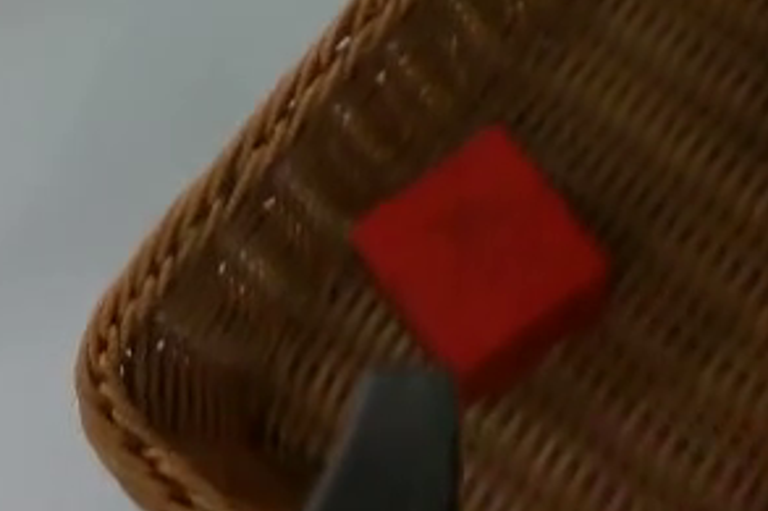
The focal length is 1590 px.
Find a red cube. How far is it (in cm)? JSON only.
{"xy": [480, 258], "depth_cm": 40.7}
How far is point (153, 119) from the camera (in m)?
0.501
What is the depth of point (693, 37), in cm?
47.8
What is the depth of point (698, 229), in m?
0.456
